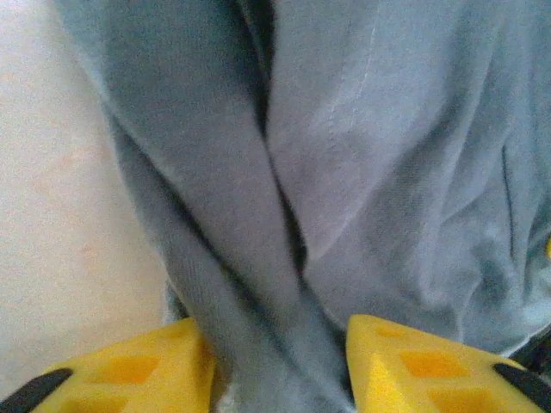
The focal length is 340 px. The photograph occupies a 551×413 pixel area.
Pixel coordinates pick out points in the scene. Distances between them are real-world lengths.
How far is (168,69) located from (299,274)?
59mm

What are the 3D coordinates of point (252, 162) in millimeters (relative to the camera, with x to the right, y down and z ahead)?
(-5, -10, 74)

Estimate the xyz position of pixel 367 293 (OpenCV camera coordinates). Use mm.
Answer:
(30, 28, 109)

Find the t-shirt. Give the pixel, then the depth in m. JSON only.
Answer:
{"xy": [362, 172], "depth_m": 0.094}

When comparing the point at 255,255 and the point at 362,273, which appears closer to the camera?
the point at 255,255

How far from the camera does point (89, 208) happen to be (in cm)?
7.5

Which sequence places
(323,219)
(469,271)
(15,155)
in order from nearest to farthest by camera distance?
(15,155), (323,219), (469,271)

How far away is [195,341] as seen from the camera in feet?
0.25

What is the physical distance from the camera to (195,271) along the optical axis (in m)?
0.07

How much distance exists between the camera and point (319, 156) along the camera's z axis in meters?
0.08

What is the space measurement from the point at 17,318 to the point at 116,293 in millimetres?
20

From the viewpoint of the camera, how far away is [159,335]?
78 mm

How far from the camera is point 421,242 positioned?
0.11m

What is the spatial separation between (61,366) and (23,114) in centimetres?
4.9

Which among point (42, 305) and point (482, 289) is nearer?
point (42, 305)

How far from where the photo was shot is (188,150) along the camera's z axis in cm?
6.7

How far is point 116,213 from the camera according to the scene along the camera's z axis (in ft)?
0.26

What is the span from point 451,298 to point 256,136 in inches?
4.68
